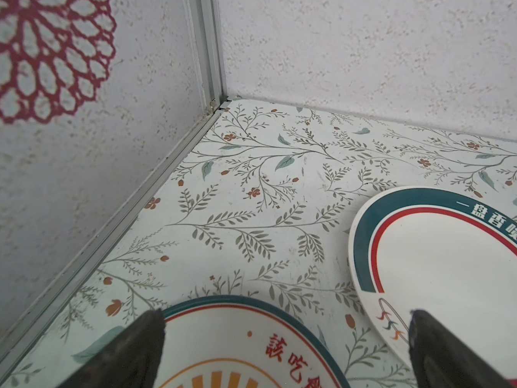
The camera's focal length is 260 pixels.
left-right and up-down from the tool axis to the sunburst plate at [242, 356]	Left 1.3 in, down 3.6 in
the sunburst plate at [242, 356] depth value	6.9 in
